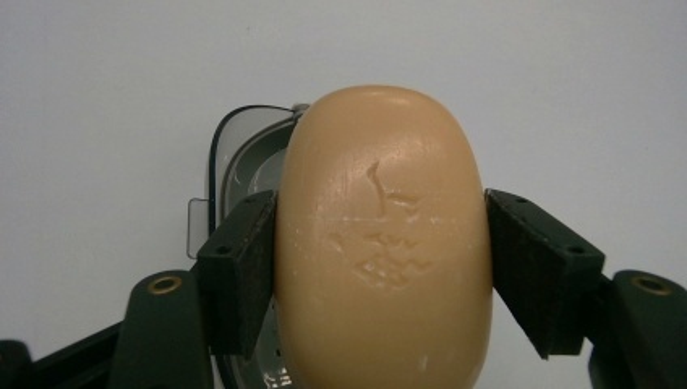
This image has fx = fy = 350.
How far off is pixel (x=512, y=49) from whoever took this picture? A rough figure will do.

27 centimeters.

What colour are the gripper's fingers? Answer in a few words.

Black or very dark green

I'm trying to tell which is farther from the camera, pixel (x=320, y=88) or pixel (x=305, y=300).

Pixel (x=320, y=88).

Tell me which of pixel (x=439, y=234) and the grey soap dish near (x=238, y=162) is more distant from the lens.

The grey soap dish near (x=238, y=162).

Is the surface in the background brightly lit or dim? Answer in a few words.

Somewhat dim

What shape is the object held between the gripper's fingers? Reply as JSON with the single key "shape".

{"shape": "rounded oval"}

